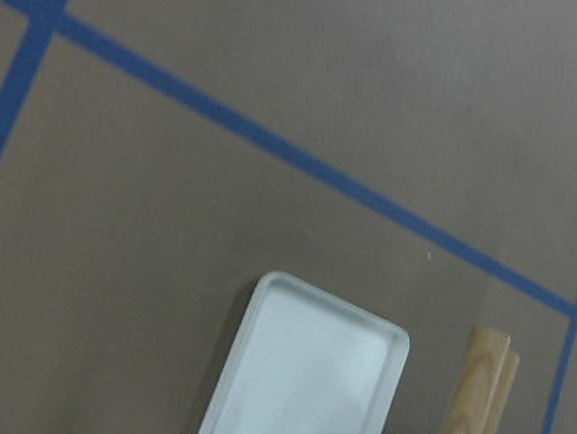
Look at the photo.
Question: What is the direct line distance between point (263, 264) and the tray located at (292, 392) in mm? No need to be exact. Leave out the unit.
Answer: 71

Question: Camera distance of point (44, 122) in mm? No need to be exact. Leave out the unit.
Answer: 293

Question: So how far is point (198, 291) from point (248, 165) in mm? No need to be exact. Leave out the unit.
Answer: 67

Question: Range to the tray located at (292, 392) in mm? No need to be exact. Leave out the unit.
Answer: 357

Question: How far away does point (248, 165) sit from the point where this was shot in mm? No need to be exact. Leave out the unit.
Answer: 343

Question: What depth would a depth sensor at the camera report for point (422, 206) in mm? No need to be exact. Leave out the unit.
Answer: 404

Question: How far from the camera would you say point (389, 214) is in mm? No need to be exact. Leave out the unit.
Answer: 391

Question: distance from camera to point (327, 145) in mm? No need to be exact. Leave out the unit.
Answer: 367

